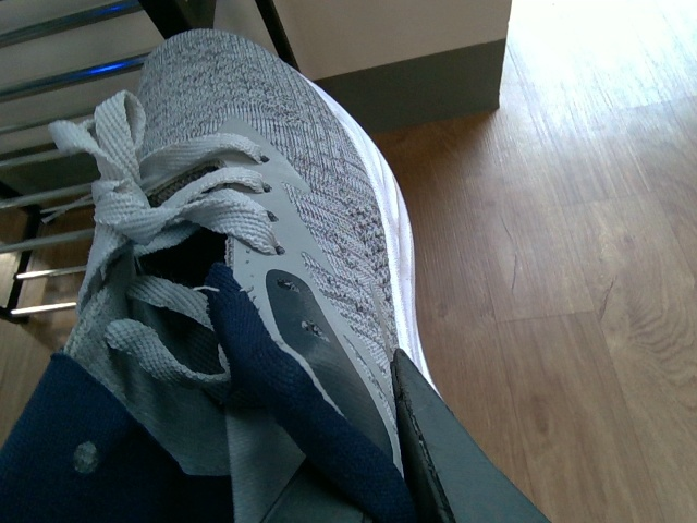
Compute the depth of the surface at 259,502 in camera coordinates. A rough figure will do.
Answer: 7 centimetres
What's the length of the vector from the surface at 620,184 to the surface at 259,502? A rough figure will do.
Answer: 65 centimetres
Which is farther from the spot the photo was taken from, the surface at 328,344 or the surface at 105,265?
Answer: The surface at 105,265
distance camera the surface at 620,184
A rough figure will do.
Answer: 58 centimetres
Does the camera see the surface at 431,204 at a greater distance than the surface at 259,437? True or false?
Answer: True
What's the depth of the surface at 566,84 in this frame? A rough figure will do.
Answer: 66 centimetres
Not the pixel distance, the real one: how far is the surface at 105,265 from the surface at 566,84? A rough figure will do.
Answer: 74 centimetres
Find the distance between the surface at 259,437 and the surface at 328,344. A rough figure will do.
Answer: 2 centimetres
